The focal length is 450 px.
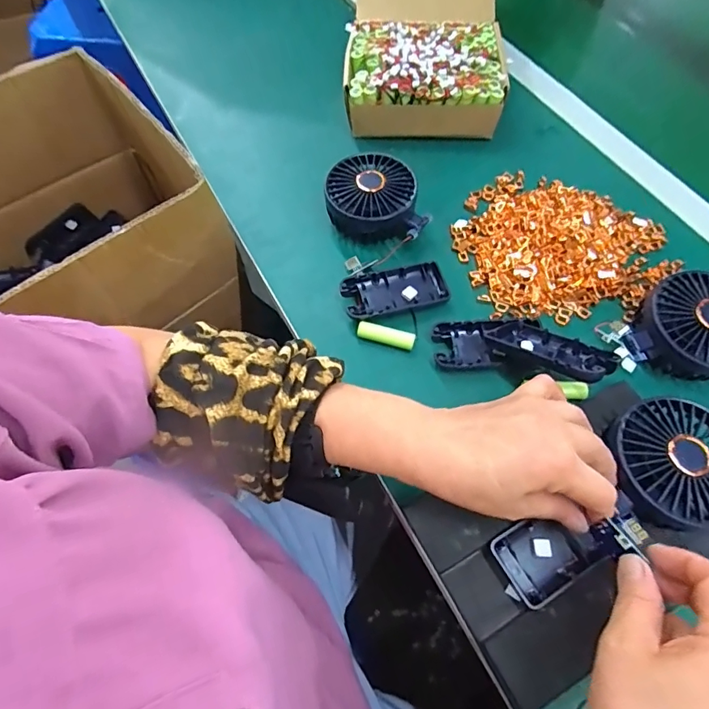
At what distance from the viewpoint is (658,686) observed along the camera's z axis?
0.19 metres

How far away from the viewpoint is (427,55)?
47.8cm

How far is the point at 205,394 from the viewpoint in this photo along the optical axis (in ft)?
0.91

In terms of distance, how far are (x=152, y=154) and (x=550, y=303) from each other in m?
0.53

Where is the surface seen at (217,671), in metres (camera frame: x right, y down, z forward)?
(-0.061, 0.141, 0.200)

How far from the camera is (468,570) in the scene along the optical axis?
0.30 meters

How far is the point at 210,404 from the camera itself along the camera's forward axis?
0.906ft

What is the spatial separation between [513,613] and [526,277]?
272 mm

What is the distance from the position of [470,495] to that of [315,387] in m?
0.11

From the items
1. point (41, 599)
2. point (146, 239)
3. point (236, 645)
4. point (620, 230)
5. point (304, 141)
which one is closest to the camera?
point (41, 599)

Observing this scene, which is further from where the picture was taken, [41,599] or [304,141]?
[304,141]

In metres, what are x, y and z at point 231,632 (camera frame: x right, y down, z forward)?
(-0.059, 0.134, 0.217)

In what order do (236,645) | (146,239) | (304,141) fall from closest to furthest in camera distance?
(236,645) < (146,239) < (304,141)

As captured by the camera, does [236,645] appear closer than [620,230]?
Yes

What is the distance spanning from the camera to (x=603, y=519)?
0.891ft

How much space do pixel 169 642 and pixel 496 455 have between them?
0.18 m

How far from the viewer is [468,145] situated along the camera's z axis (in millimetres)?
506

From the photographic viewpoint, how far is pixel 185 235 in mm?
423

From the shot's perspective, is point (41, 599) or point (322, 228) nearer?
point (41, 599)

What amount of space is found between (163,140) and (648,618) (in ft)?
2.15

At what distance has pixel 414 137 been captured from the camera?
504 mm

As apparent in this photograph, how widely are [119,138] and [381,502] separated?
57.4 cm

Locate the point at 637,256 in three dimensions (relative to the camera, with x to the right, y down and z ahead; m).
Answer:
(0.270, -0.094, 0.432)
